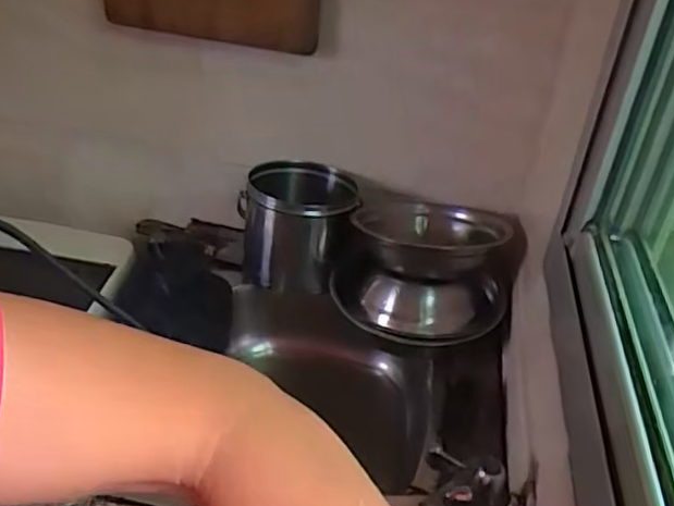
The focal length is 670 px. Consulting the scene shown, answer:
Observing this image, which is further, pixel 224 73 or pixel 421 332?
pixel 224 73

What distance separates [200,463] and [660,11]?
480mm

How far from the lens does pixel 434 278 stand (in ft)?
2.737

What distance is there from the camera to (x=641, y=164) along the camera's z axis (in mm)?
583

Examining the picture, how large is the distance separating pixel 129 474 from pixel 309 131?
0.768 metres

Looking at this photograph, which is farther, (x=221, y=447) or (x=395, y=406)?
(x=395, y=406)

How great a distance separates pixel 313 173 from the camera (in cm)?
98.8

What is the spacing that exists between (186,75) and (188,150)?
0.123m

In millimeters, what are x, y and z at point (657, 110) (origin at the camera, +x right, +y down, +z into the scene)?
(263, -117, 563)

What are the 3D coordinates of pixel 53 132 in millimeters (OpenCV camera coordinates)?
(-450, -191, 1081)

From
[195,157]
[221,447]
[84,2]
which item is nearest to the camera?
[221,447]

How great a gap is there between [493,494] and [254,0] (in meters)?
0.795

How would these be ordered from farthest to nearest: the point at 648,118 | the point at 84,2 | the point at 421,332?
the point at 84,2
the point at 421,332
the point at 648,118

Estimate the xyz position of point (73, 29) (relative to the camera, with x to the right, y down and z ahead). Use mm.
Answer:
(-373, -315, 970)

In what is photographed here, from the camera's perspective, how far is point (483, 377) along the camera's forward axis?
0.832 m

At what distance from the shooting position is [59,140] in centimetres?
108.7

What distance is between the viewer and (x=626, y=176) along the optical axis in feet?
1.933

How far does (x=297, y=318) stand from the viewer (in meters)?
0.993

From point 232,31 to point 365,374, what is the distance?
0.582 m

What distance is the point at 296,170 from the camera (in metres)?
0.986

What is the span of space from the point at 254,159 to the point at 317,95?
0.141m

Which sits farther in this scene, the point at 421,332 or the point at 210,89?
the point at 210,89

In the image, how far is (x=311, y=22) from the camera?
1037 millimetres
